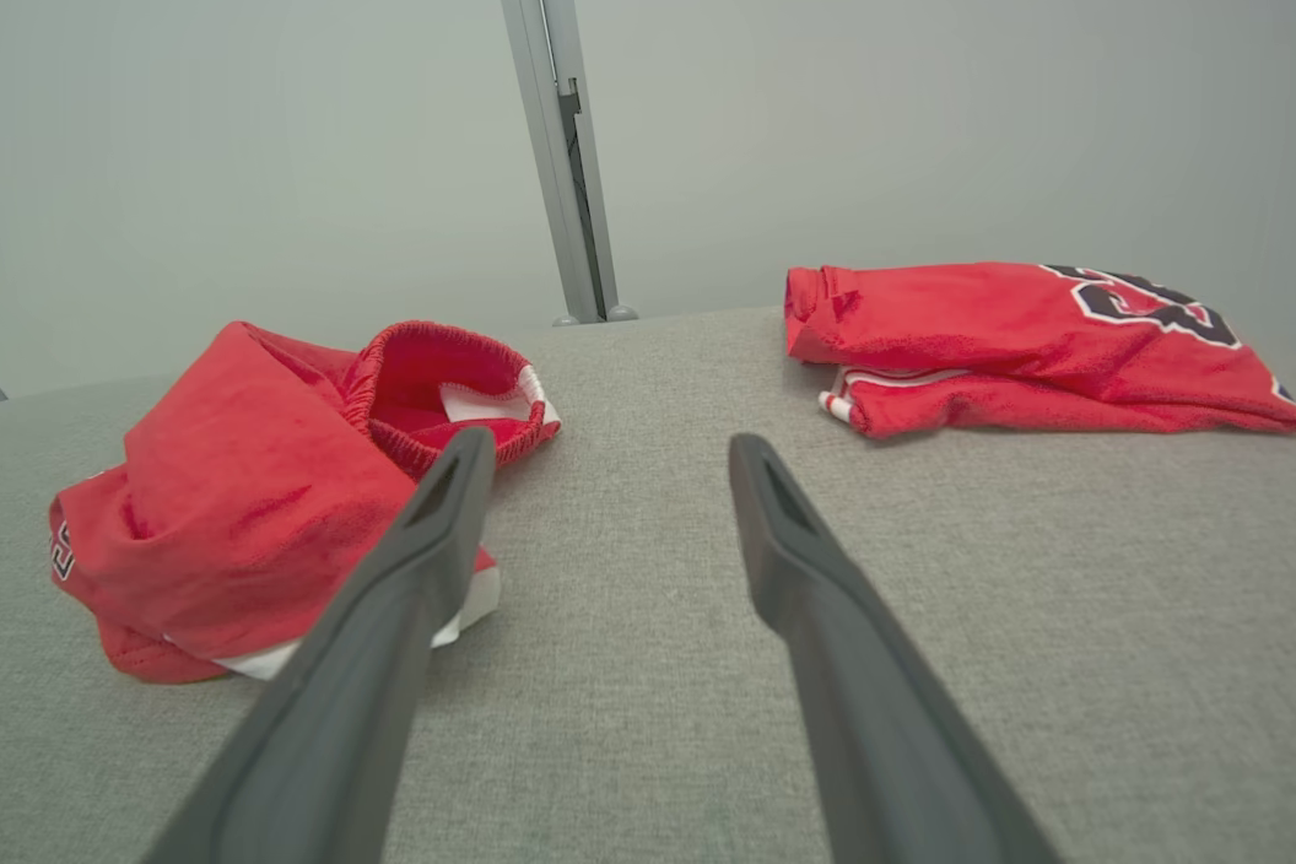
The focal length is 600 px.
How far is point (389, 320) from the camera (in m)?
0.777
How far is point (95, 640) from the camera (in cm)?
23.8
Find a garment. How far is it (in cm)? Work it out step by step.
Position in the image: (972, 344)
Opposite edges: (789, 352), (1246, 345)
Apparent size = sqrt((1246 - 789)^2 + (352 - 345)^2) = 457 px
Actual size ≈ 21.3 cm
Distance from the camera = focal length * actual size / apparent size = 600 * 21.3 / 457 = 28.0 cm
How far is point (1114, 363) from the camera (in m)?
0.265
